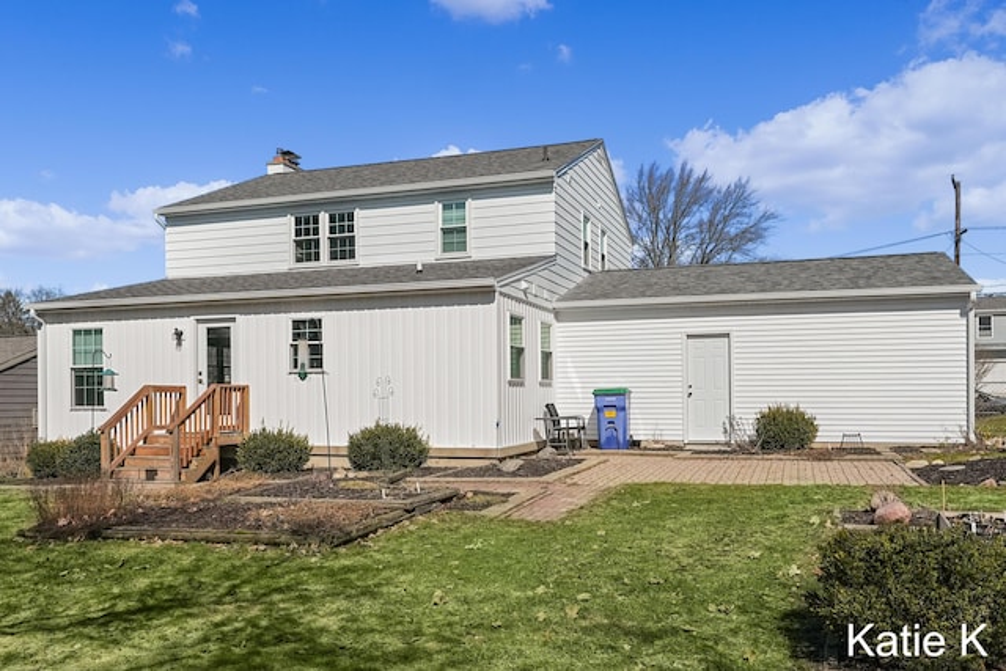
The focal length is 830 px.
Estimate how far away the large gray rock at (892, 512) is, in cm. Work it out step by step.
Endpoints: (873, 515), (911, 512)
Physical size ≈ 34.7 cm
Size in pixels = √((911 − 873)² + (515 − 512)²) = 38 px
Distance = focal length × physical size ÷ size in pixels = 830 × 34.7 ÷ 38 = 757.9 cm
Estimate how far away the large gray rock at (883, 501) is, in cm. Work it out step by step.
Endpoints: (869, 507), (898, 496)
Physical size ≈ 32.3 cm
Size in pixels = √((898 − 869)² + (507 − 496)²) = 31 px
Distance = focal length × physical size ÷ size in pixels = 830 × 32.3 ÷ 31 = 864.8 cm
